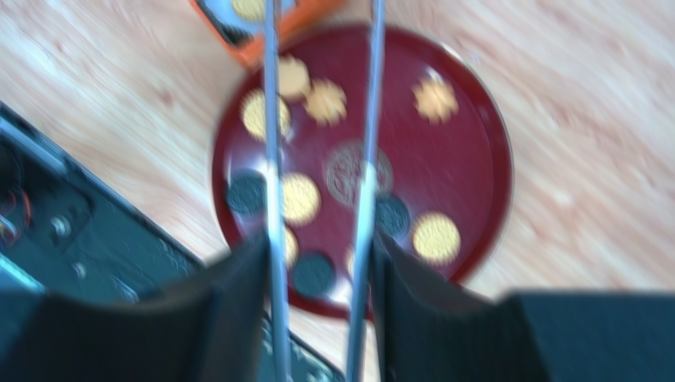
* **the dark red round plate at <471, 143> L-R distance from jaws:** 15 centimetres to the right
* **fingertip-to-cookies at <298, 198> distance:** 20 centimetres
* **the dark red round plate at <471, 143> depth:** 36 centimetres
